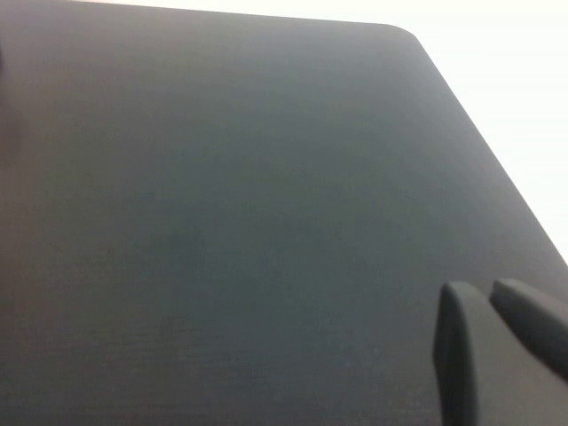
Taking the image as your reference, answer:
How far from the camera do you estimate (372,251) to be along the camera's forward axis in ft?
1.15

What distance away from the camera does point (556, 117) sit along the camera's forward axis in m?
0.51

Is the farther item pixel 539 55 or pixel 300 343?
pixel 539 55

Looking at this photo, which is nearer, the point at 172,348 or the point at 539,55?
the point at 172,348

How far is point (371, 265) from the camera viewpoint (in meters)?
0.34

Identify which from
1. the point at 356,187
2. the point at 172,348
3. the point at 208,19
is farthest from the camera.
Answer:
the point at 208,19

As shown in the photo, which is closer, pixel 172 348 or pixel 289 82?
pixel 172 348

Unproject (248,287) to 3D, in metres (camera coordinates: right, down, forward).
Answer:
(-0.016, 0.040, 0.308)

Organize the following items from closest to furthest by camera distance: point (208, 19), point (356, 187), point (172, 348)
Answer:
1. point (172, 348)
2. point (356, 187)
3. point (208, 19)

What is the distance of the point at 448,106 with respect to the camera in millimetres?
522

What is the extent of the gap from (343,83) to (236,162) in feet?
0.59

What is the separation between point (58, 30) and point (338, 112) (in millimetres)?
263

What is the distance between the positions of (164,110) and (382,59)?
263 mm

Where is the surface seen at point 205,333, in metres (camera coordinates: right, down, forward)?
(-0.037, 0.060, 0.281)

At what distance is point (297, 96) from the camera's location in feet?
1.58

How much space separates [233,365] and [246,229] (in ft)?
0.32

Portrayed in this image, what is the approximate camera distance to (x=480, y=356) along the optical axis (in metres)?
0.08

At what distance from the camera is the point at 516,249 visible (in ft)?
1.25

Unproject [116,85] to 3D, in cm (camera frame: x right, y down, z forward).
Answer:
(-13.0, -10.9, 43.7)

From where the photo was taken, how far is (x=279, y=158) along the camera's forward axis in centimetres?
40.7

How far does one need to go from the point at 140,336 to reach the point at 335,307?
0.11 meters

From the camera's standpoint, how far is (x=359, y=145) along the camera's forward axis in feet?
1.45

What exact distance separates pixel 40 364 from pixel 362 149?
0.944 ft
